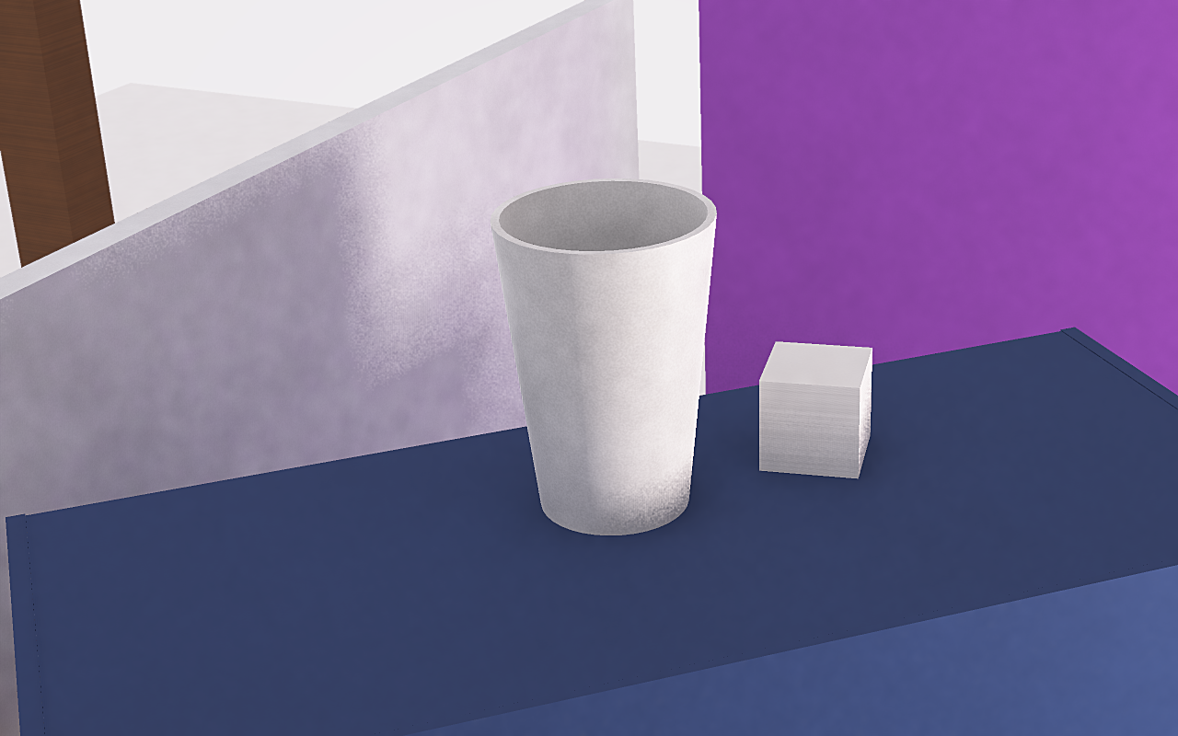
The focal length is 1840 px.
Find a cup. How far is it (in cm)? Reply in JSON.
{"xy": [608, 343], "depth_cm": 62.0}
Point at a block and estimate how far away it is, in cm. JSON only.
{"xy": [815, 409], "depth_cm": 68.4}
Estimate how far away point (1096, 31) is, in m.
1.183
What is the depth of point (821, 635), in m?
0.594
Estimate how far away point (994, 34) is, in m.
1.215
